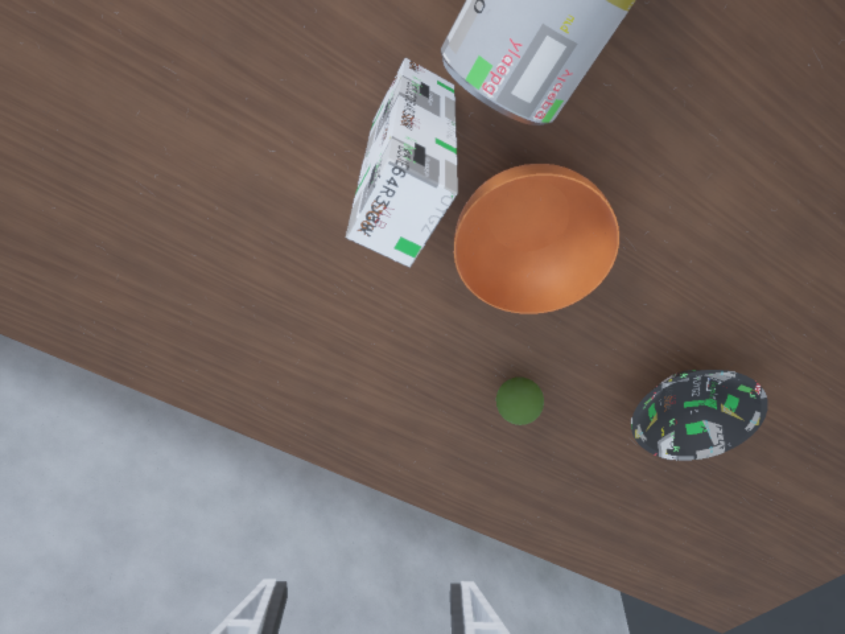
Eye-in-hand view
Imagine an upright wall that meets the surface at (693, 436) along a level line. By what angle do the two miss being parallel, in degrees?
around 43 degrees

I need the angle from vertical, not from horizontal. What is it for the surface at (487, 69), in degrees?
around 64 degrees

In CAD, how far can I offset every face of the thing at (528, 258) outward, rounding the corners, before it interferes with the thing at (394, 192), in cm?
around 3.8 centimeters

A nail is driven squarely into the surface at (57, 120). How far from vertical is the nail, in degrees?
around 0 degrees

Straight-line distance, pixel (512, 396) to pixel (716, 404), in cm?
around 18.3 centimeters

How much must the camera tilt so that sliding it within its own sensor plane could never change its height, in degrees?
around 38 degrees

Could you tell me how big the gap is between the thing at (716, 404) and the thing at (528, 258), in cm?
around 12.4 centimeters

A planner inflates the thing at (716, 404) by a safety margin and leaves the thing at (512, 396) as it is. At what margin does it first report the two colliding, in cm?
around 7.3 centimeters

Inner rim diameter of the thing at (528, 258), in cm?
around 10.3 centimeters

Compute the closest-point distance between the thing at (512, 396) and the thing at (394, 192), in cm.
around 21.1 centimeters

